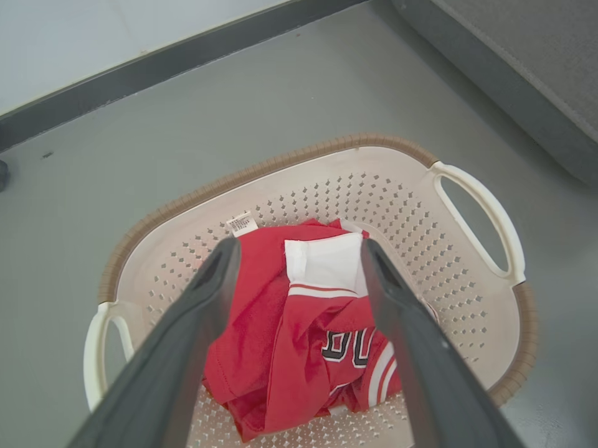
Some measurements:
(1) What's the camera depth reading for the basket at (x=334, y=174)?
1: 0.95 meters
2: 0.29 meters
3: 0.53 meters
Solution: 2
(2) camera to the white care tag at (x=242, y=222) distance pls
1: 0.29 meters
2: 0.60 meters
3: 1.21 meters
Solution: 1
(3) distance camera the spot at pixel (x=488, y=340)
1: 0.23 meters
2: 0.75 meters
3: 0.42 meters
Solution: 1
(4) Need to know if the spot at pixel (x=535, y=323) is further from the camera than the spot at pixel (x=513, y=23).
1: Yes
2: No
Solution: 2
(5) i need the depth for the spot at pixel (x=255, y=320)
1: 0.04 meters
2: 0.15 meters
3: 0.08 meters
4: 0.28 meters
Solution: 4
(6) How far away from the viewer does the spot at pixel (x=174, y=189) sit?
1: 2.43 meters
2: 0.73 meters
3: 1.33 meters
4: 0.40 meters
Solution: 4
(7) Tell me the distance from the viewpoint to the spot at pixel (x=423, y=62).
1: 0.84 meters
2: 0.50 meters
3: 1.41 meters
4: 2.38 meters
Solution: 2
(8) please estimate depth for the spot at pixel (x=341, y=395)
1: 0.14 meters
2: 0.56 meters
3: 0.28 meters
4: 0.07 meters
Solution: 3
